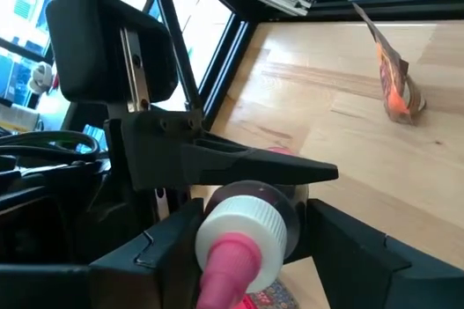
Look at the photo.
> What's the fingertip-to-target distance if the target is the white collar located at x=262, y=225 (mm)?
About 33 mm straight-line.
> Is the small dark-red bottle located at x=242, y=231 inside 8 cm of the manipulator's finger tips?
yes
